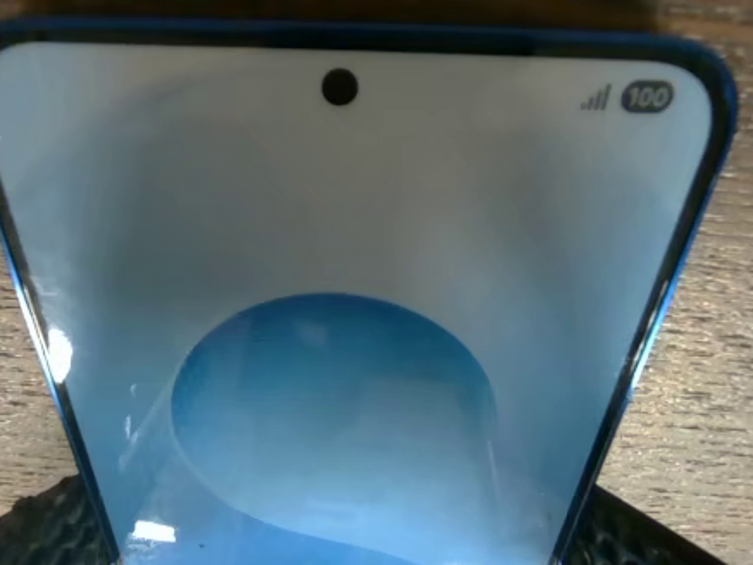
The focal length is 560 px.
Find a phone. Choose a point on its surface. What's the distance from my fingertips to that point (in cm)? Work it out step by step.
Where the fingertips would meet: pixel (341, 508), depth ≈ 9.5 cm
Phone: pixel (348, 223), depth ≈ 5.9 cm
Ahead = object depth - fingertip depth = 5.9 - 9.5 = -3.6 cm
Right of the fingertips ≈ 0.1 cm
Down from the fingertips ≈ -4.3 cm
Total distance = √(ahead² + right² + down²) = √((-3.6)² + 0.1² + (-4.3)²) = 5.6 cm
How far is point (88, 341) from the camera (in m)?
0.068
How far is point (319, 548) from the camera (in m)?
0.087
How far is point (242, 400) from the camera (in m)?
0.072
